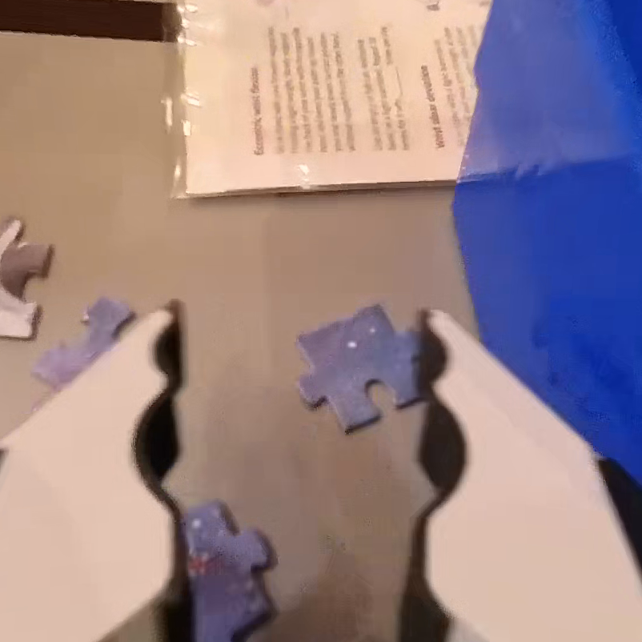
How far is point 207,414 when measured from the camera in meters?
0.175

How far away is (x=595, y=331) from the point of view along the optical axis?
0.109m

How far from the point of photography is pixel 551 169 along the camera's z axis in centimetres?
12.0

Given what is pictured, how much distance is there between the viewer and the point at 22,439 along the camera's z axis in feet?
0.298

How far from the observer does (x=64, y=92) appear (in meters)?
0.226

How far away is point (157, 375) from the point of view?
0.105 meters

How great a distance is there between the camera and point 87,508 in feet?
0.261
